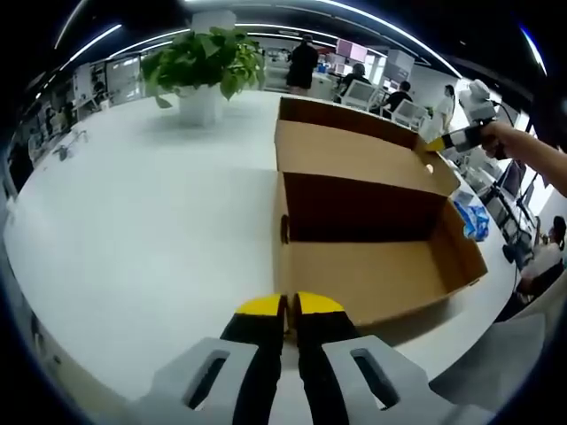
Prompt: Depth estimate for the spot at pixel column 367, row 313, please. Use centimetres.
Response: Roughly 17.1 cm.

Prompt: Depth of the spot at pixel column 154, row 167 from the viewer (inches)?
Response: Roughly 11.9 in.

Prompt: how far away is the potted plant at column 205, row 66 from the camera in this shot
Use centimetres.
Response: Roughly 30.5 cm.

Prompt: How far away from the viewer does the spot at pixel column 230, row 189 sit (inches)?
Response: Roughly 11.6 in.

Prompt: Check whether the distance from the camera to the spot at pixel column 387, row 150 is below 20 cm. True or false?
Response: False.

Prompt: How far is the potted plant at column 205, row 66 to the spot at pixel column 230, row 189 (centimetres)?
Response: Roughly 31.6 cm.

